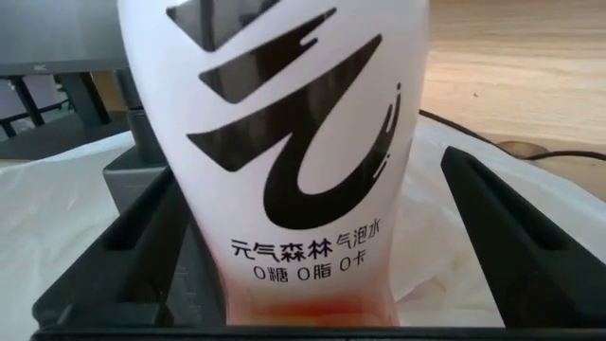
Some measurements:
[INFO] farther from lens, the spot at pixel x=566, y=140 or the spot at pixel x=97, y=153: The spot at pixel x=566, y=140.
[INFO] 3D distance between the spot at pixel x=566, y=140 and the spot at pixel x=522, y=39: 12 cm.
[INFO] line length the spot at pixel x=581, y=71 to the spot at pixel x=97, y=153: 41 cm.
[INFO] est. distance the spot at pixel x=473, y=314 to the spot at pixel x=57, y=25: 55 cm.
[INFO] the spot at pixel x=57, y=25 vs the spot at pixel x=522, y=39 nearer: The spot at pixel x=522, y=39.
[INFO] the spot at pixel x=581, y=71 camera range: 30 cm.
